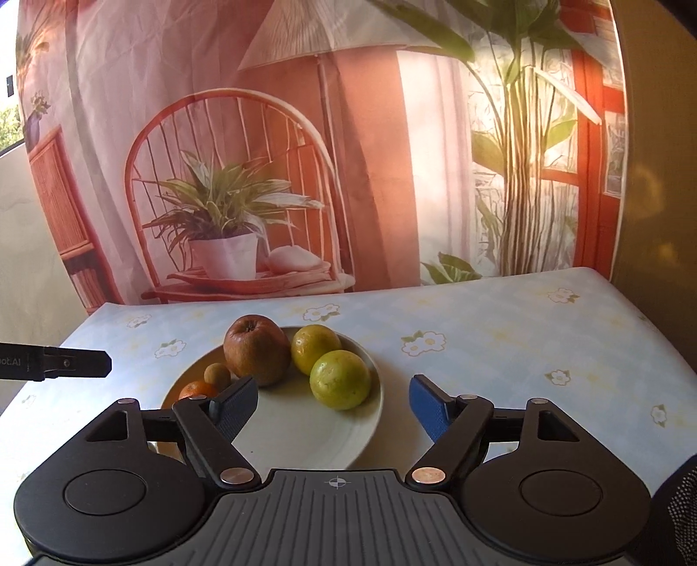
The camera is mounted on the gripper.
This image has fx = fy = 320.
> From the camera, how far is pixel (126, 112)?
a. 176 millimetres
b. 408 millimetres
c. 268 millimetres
b
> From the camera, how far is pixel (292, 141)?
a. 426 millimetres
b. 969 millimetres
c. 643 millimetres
a
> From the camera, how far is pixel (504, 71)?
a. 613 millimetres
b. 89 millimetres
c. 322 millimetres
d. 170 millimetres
c
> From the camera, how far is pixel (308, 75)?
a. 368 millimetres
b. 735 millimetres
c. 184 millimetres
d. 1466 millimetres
a
